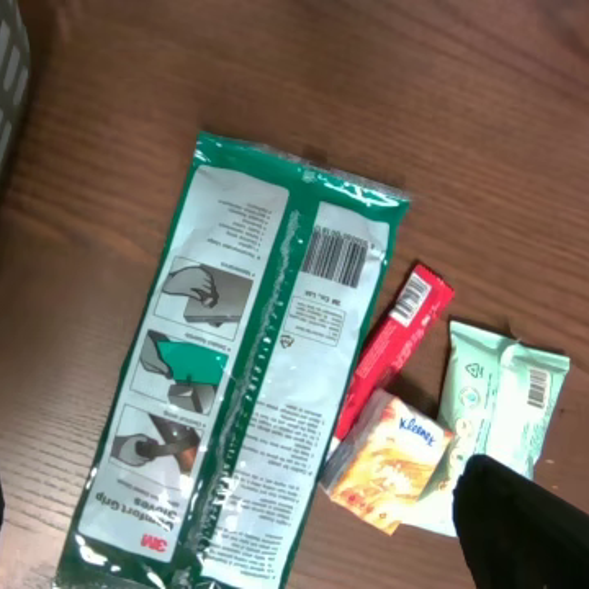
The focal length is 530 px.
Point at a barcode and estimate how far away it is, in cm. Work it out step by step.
Location: (337, 254)
Endpoints: (309, 247), (362, 264)
Size in pixels = √((362 − 309)² + (264 − 247)²) = 56 px
True size ≈ 3.4 cm
Depth = focal length × true size ÷ size in pixels = 530 × 3.4 ÷ 56 = 32.2 cm
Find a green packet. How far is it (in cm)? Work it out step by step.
Location: (282, 236)
Endpoints: (128, 356), (332, 422)
Size in pixels = √((332 − 128)² + (422 − 356)²) = 214 px
True size ≈ 13.0 cm
Depth = focal length × true size ÷ size in pixels = 530 × 13.0 ÷ 214 = 32.2 cm
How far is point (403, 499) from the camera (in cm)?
32.1
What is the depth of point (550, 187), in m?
0.361
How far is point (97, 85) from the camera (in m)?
0.336
